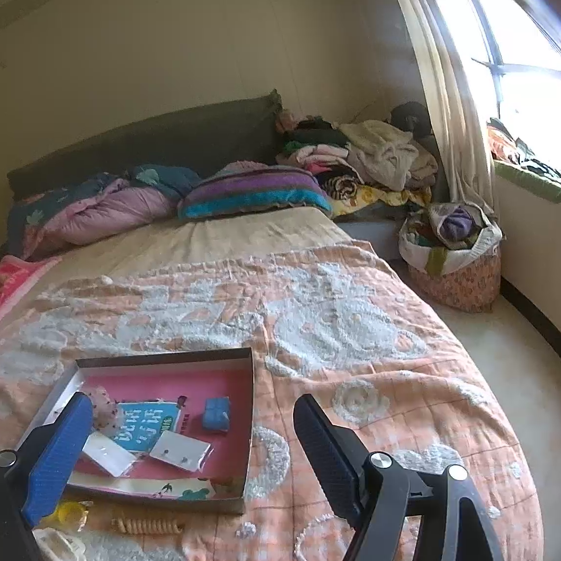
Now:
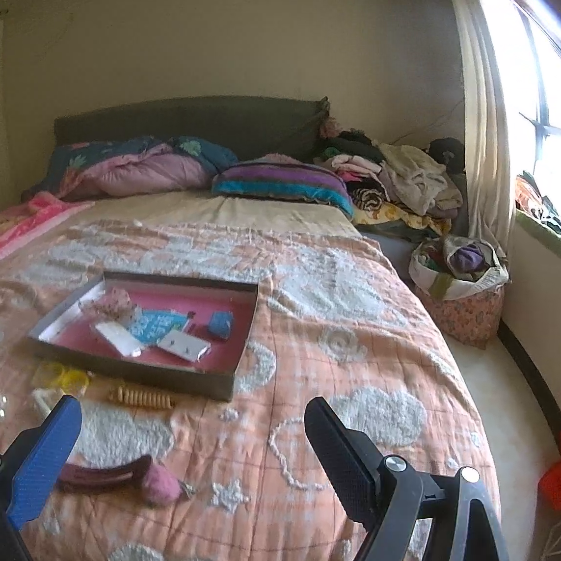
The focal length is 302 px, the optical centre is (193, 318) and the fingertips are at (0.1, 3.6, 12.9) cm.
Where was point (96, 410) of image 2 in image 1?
[102, 541]
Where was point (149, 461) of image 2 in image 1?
out of view
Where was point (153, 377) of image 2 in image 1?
[153, 503]
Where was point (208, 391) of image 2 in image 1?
[218, 509]
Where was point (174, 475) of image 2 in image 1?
out of view
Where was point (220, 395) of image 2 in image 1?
[232, 511]
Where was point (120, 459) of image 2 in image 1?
out of view
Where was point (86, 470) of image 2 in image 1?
out of view
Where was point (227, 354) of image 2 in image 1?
[232, 452]
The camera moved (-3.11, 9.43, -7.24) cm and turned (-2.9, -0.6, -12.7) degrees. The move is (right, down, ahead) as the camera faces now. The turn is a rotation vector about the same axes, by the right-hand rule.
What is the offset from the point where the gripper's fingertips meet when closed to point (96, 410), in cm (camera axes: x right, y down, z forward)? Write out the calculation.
In image 1: (102, 541)
Lens distortion: too large to triangulate
Depth by eye ≈ 33.6 cm
Right of the camera ≈ -11.5 cm
Down from the camera ≈ 11.0 cm
From the fingertips = (right, down, depth) - fingertips = (-11.5, 11.0, 33.6) - (0.1, 3.6, 12.9) = (-11.6, 7.4, 20.7) cm
Between the fingers? no
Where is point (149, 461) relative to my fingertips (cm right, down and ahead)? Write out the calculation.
In image 1: out of view, so can't triangulate
Depth by eye ≈ 24.9 cm
Right of the camera ≈ -3.9 cm
Down from the camera ≈ 12.8 cm
From the fingertips = (right, down, depth) - fingertips = (-3.9, 12.8, 24.9) - (0.1, 3.6, 12.9) = (-4.0, 9.2, 12.0) cm
Between the fingers? no
